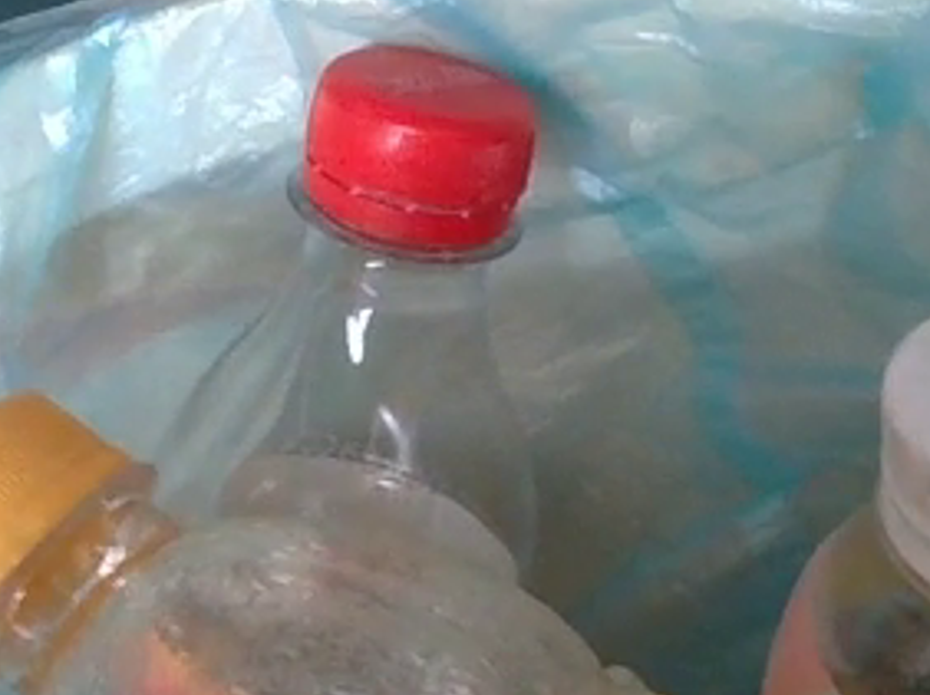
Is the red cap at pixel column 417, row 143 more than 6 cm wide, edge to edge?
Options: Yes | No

No

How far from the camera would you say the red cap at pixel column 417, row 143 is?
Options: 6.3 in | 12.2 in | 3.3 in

6.3 in

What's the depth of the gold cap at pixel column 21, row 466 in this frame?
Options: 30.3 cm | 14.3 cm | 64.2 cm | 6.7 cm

14.3 cm

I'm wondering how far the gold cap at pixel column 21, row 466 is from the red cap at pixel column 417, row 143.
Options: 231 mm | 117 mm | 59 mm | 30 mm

59 mm

